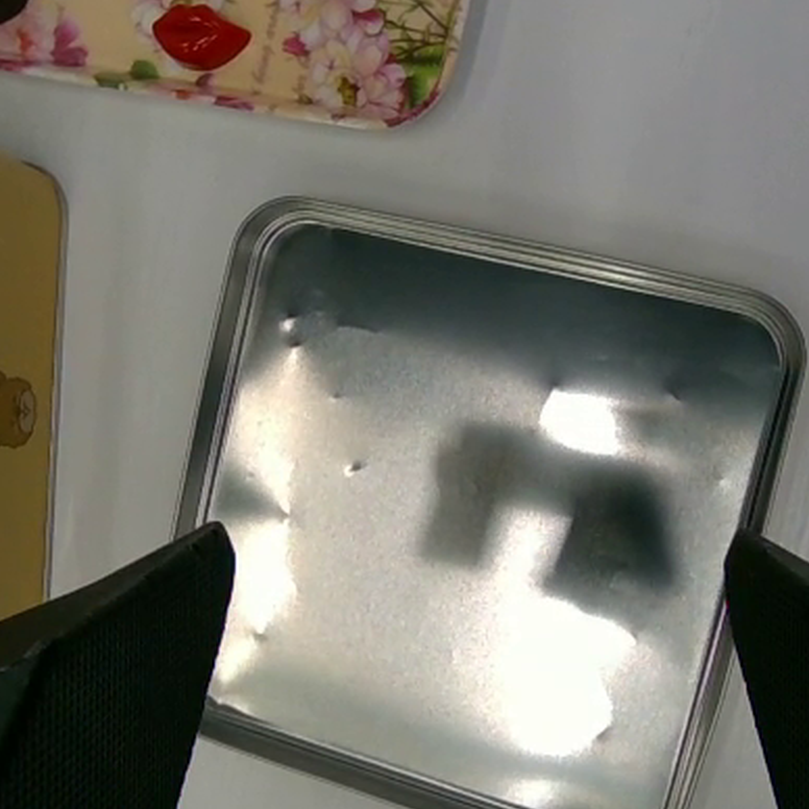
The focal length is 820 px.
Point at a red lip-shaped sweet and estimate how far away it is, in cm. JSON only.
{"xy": [201, 34], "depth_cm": 26.8}
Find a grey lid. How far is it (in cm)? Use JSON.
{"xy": [488, 518], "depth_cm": 26.7}
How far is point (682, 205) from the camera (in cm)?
25.2
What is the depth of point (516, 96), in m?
0.260
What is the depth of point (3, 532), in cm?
27.7
